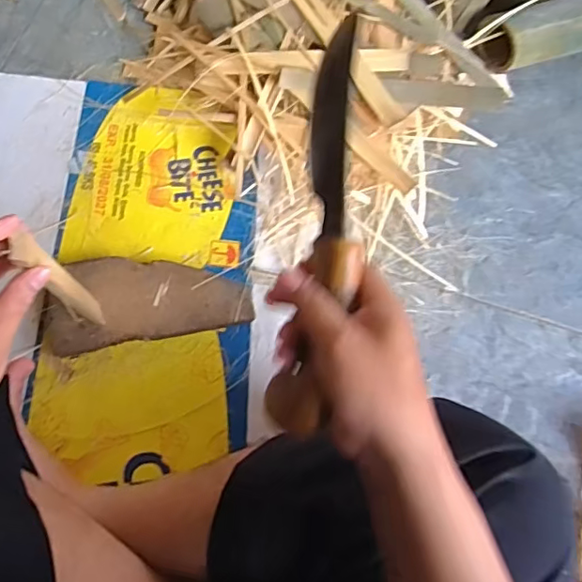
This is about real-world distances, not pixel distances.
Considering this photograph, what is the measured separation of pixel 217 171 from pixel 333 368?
0.43 m

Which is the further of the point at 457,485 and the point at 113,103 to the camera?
the point at 113,103

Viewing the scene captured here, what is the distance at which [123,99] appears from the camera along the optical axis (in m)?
0.70

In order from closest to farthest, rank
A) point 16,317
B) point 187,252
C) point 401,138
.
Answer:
point 16,317 → point 187,252 → point 401,138

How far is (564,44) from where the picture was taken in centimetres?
84.0

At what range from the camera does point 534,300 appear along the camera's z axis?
0.77 metres

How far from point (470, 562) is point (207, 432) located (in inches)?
13.44

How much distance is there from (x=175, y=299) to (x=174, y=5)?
473 mm

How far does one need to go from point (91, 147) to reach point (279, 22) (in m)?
0.31

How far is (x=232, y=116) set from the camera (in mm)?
688

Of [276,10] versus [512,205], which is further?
[512,205]

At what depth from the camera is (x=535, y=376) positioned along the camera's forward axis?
2.427ft

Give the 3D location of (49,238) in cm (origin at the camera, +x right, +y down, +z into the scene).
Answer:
(-31.3, -6.6, 62.9)

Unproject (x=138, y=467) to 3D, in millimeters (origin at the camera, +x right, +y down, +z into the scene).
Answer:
(-176, 190, 602)

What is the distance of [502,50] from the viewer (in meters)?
0.83

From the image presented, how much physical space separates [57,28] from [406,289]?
63.2 cm

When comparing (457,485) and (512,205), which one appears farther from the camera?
(512,205)

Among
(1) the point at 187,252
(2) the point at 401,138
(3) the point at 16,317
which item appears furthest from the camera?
(2) the point at 401,138

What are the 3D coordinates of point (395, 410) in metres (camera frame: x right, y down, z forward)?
(0.054, 0.065, 0.345)

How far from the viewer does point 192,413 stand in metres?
0.63

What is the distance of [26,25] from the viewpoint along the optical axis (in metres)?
0.69

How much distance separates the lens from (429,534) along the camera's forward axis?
346 mm

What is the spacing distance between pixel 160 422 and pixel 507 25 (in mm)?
721
